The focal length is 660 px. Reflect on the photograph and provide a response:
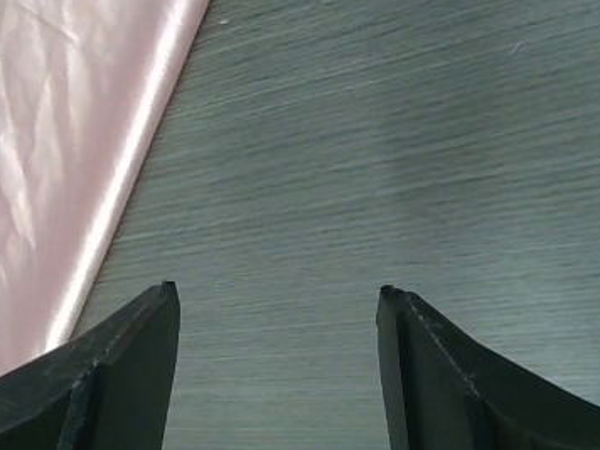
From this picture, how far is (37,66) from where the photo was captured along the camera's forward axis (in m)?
0.337

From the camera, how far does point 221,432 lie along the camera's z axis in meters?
0.333

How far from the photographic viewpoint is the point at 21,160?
35.5cm

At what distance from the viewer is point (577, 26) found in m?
0.234

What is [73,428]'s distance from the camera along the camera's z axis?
0.263 ft

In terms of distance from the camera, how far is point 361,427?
299 mm

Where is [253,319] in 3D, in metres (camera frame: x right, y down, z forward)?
(-0.022, 0.045, 0.312)

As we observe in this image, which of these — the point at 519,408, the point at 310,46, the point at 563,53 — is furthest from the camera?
the point at 310,46

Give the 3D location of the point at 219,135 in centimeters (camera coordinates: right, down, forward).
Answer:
(-3.7, -4.1, 30.2)

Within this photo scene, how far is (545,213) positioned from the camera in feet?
0.821

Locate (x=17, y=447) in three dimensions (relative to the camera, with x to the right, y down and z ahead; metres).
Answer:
(-0.028, 0.022, 0.065)

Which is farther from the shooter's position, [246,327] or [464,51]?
[246,327]

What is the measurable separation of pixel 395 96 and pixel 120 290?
0.176m

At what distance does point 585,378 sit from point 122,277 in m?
0.223

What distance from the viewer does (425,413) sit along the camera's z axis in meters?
0.110

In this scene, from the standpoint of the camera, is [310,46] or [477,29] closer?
[477,29]

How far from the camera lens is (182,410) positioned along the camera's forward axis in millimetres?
341

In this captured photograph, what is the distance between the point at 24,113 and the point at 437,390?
0.309 meters

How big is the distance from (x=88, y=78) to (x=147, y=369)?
0.793ft

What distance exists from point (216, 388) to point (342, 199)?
119mm

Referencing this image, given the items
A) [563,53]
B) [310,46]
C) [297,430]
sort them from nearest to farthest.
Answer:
1. [563,53]
2. [310,46]
3. [297,430]

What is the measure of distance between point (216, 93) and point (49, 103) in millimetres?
100

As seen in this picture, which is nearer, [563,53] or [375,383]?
[563,53]
